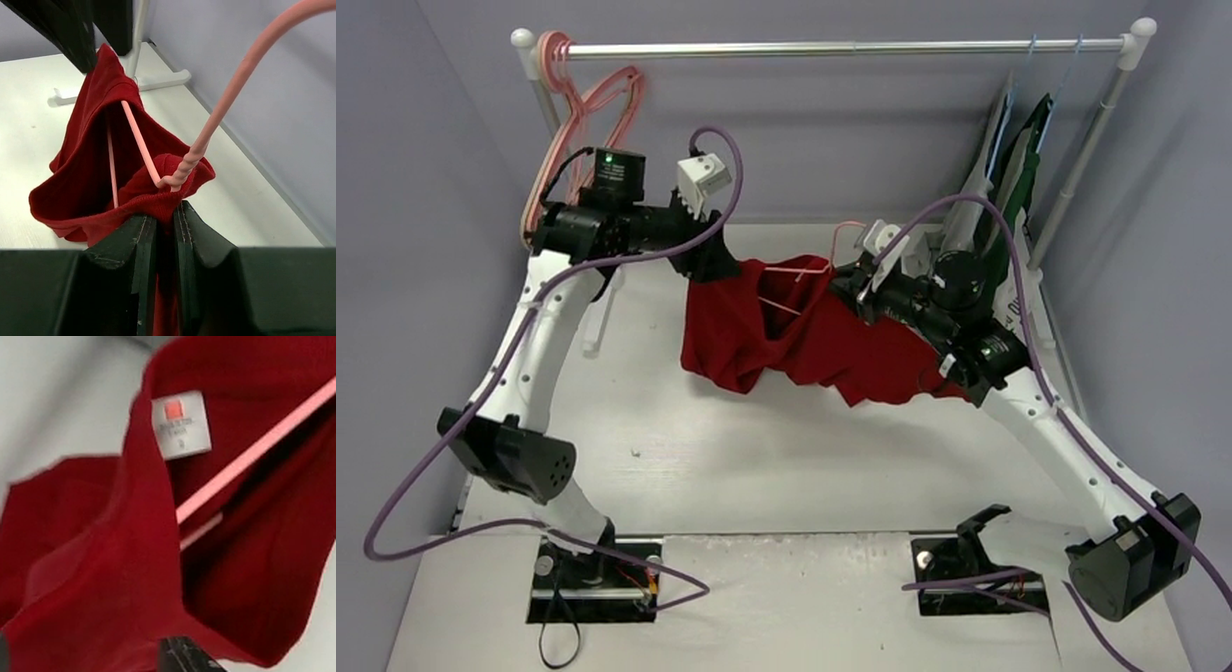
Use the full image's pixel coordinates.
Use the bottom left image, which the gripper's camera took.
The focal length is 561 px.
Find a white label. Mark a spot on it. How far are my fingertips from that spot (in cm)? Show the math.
Where the fingertips would meet: pixel (79, 645), depth ≈ 14.9 cm
White label: pixel (180, 425), depth ≈ 22.0 cm
Ahead = object depth − fingertip depth = 22.0 − 14.9 = 7.1 cm
Right of the fingertips ≈ 3.7 cm
Down from the fingertips ≈ -7.9 cm
Total distance = √(ahead² + right² + down²) = √(7.1² + 3.7² + (-7.9)²) = 11.2 cm
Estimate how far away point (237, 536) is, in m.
0.243
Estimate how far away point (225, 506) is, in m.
0.238
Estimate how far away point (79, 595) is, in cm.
18.3
